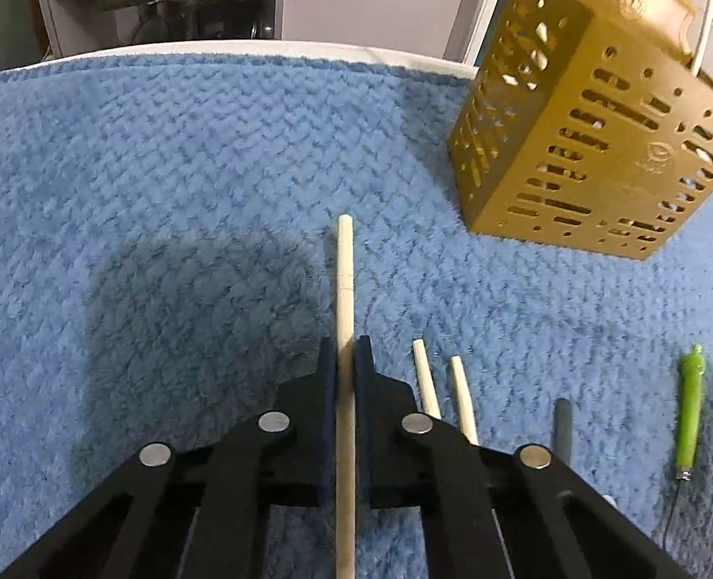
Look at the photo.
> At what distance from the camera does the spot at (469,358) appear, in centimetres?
About 15.7 cm.
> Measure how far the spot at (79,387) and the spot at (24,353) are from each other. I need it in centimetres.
About 3.6 cm.
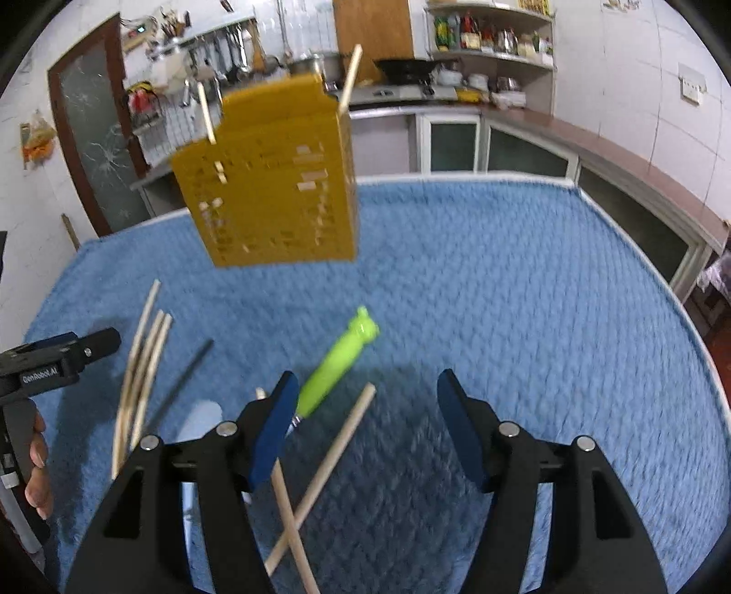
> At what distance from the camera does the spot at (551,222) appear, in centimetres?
About 28.1 cm.
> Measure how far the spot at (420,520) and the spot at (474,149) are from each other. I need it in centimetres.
About 137.2 cm.
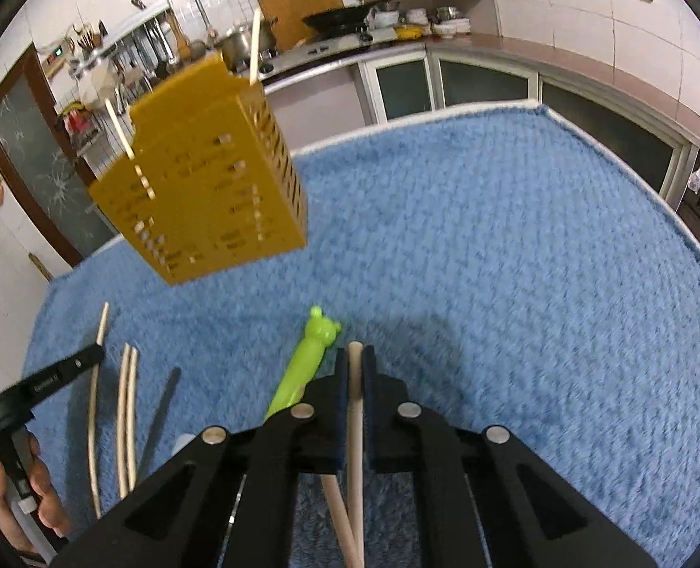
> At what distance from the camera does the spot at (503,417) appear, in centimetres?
About 12.0 cm.
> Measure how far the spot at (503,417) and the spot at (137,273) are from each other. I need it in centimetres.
About 38.4 cm.
